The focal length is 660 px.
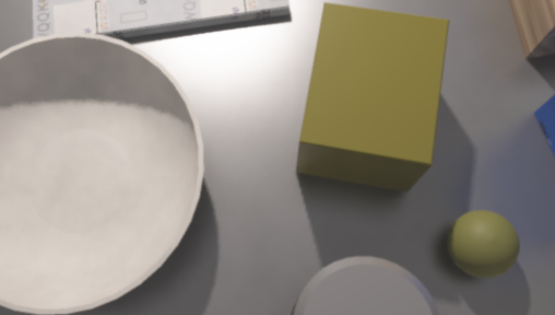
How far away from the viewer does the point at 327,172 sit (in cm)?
42.7

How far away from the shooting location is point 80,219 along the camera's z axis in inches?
16.93

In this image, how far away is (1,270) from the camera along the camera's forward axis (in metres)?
0.40

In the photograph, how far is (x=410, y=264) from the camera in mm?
428

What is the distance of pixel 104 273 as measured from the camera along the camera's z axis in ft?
1.34

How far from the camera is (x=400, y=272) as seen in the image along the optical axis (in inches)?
12.06

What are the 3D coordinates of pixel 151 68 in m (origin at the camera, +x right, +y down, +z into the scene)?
(-0.082, -0.058, 0.419)

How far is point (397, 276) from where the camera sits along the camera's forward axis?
1.001 ft

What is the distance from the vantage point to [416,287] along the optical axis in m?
0.30
